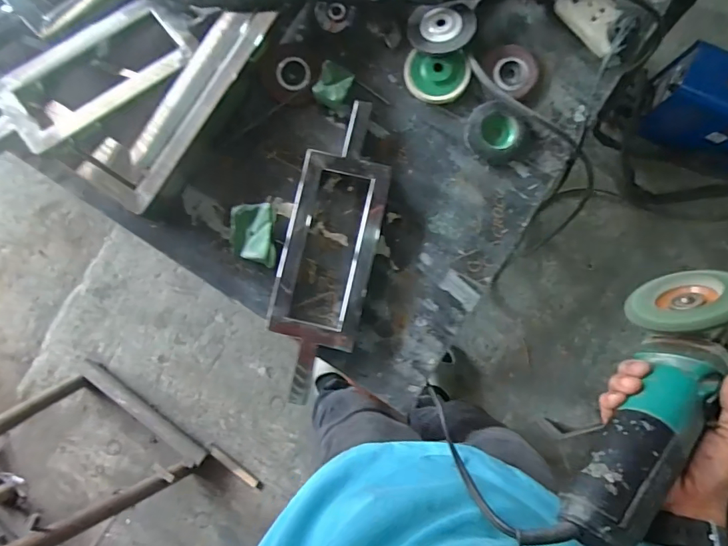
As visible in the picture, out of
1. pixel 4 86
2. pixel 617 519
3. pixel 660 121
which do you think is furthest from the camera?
pixel 660 121

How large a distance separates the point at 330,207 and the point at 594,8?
0.48m

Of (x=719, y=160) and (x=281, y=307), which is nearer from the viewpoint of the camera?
(x=281, y=307)

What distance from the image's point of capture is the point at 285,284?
25.31 inches

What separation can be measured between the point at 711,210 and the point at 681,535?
52.69 inches

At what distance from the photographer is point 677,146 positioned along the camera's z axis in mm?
1305

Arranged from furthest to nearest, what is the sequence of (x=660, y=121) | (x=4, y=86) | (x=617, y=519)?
(x=660, y=121) > (x=4, y=86) > (x=617, y=519)

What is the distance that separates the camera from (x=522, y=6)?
0.67 meters

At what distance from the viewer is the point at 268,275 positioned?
2.135 ft

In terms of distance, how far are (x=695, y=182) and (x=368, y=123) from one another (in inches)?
47.71

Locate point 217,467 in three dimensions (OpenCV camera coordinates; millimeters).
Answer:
(-455, 606, 1372)

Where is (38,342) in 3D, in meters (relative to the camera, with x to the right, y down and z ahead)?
(-1.122, 0.240, 1.520)

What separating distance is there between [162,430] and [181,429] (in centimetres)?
5.7

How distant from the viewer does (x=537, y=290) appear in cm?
137.0

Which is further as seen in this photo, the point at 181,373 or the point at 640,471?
the point at 181,373

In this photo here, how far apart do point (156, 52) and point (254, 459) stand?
114.9 centimetres

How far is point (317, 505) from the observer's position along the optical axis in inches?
17.77

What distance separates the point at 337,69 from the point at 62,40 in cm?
39.9

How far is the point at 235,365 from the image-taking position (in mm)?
1409

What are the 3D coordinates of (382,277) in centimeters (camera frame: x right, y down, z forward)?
(2.8, 0.7, 65.8)

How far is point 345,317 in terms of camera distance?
631 millimetres

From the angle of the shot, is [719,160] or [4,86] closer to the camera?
[4,86]

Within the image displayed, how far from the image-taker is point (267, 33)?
64.6 centimetres
